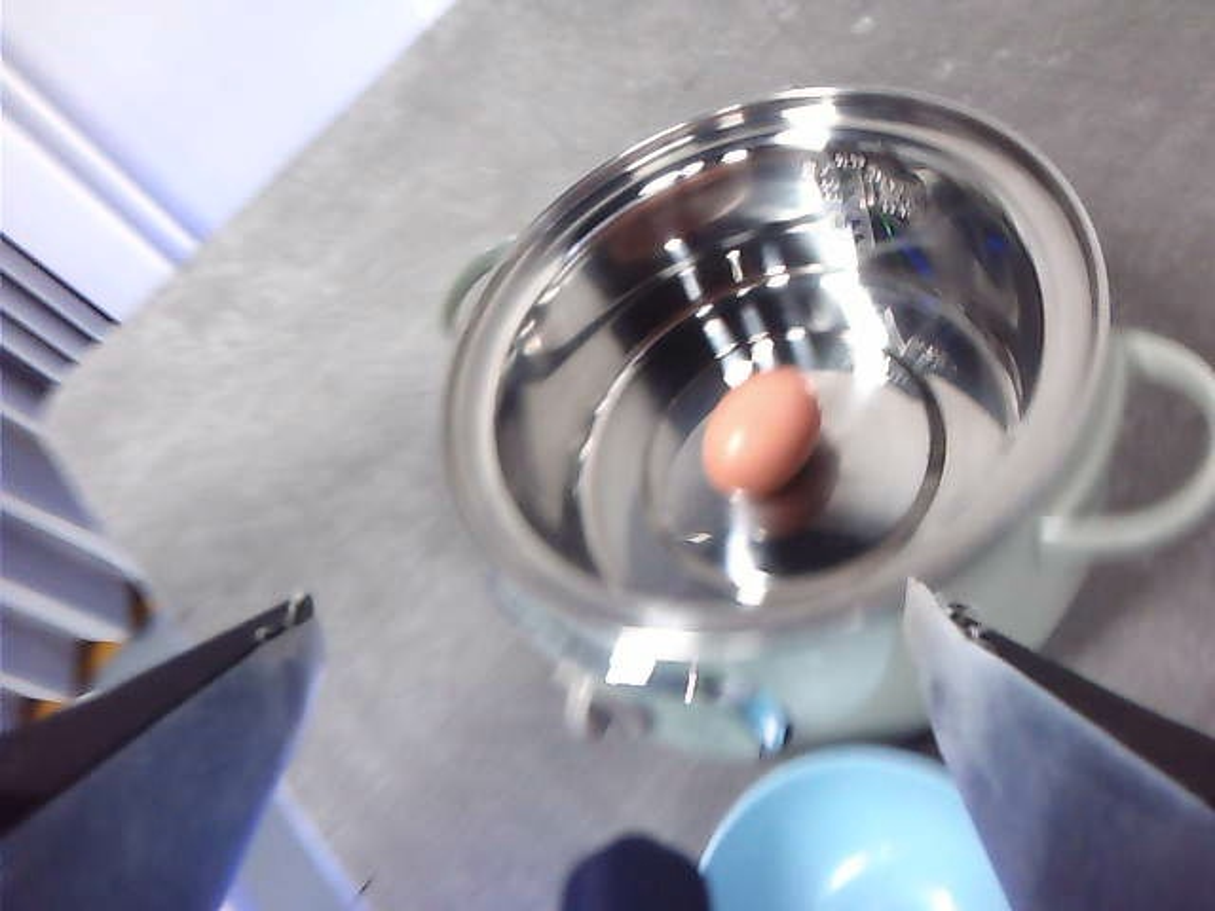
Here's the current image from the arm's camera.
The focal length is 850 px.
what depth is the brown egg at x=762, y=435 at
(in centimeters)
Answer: Close to 33.6 cm.
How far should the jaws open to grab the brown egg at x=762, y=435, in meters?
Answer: Probably around 0.044 m.
